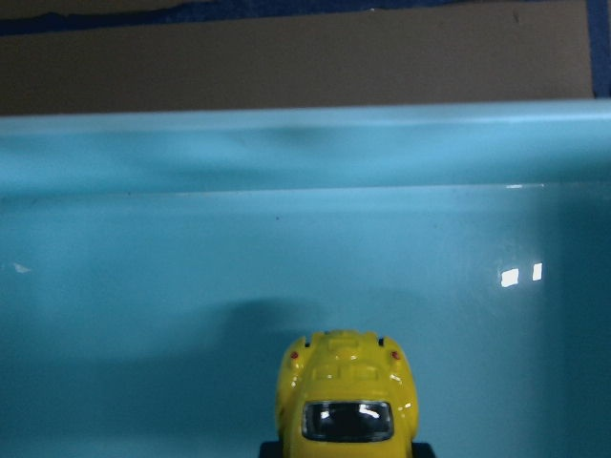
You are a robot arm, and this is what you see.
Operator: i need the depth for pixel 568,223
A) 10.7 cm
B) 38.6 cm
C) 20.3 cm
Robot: C) 20.3 cm
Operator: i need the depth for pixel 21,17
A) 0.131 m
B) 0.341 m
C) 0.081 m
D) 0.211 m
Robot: D) 0.211 m
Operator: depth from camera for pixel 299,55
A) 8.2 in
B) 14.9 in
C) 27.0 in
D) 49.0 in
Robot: A) 8.2 in
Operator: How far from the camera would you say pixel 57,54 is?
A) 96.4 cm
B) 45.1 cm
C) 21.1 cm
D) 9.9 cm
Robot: C) 21.1 cm
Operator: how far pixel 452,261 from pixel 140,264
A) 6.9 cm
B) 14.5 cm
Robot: B) 14.5 cm
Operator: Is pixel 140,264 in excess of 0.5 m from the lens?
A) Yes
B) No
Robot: B) No
